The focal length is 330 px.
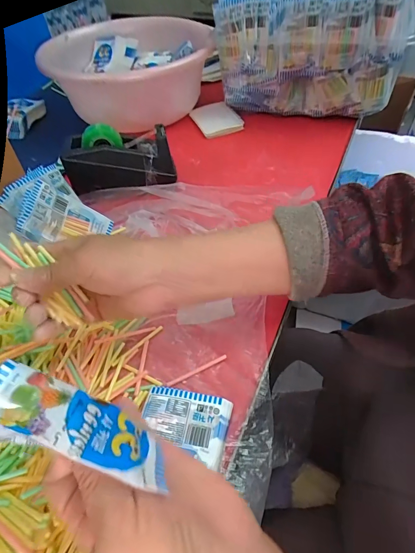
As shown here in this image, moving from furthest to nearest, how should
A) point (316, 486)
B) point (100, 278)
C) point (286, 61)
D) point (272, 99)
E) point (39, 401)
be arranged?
point (272, 99), point (286, 61), point (316, 486), point (100, 278), point (39, 401)

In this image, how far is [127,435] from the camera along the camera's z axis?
0.608 ft

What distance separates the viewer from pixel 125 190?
45.8 cm

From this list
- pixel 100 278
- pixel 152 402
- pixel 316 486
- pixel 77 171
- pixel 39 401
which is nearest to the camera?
pixel 39 401

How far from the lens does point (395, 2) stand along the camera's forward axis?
506mm

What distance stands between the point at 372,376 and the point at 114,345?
0.935ft

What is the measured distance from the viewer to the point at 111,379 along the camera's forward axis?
0.314 meters

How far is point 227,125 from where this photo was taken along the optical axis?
0.629m

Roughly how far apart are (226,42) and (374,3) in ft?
0.780

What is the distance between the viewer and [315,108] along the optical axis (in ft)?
2.139

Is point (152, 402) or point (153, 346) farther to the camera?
point (153, 346)

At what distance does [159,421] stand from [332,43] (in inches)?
24.76

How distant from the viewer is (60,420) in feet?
0.548

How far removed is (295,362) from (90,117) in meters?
0.543

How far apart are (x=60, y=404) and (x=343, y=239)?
0.234 metres

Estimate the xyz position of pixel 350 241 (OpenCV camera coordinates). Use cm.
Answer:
(11.7, -2.9, 27.3)

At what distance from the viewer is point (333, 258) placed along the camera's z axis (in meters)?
0.274

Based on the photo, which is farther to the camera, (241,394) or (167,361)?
(167,361)

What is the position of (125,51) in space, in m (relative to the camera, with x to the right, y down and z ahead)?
(-0.169, -0.462, 0.680)

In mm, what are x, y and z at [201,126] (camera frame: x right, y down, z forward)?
(-11, -292, 645)

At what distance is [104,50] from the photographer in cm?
67.8

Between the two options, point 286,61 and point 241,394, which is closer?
point 241,394

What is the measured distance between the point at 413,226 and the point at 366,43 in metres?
0.468
